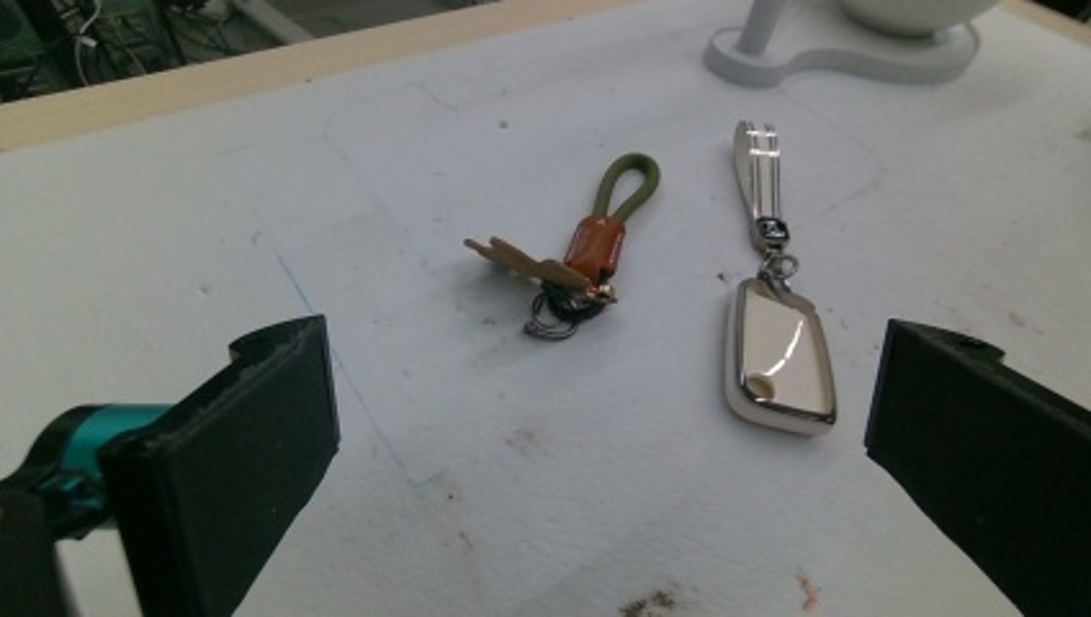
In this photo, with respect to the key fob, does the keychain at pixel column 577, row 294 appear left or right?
Left
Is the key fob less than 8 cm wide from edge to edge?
Yes
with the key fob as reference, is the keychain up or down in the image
Up
